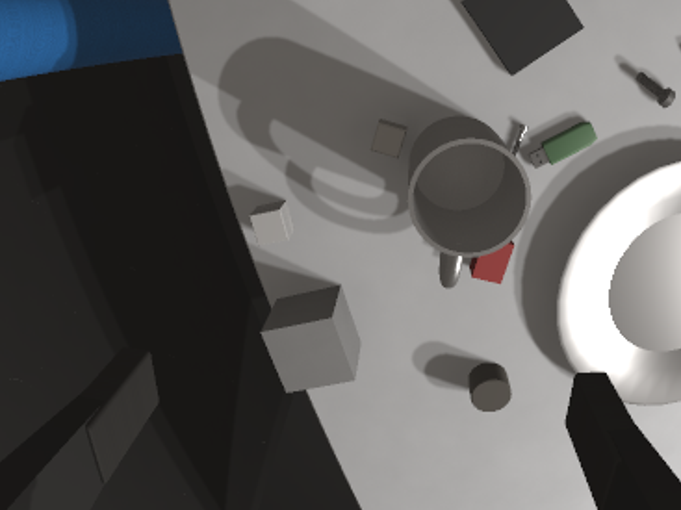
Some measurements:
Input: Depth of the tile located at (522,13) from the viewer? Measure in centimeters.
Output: 35.4 centimeters.
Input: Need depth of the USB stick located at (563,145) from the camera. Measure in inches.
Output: 15.2 inches.
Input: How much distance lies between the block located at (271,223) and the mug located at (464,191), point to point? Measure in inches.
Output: 5.6 inches.
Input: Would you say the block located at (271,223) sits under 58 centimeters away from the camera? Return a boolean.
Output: True
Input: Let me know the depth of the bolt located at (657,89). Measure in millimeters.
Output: 357 millimeters.
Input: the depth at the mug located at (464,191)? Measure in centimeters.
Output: 41.1 centimeters.
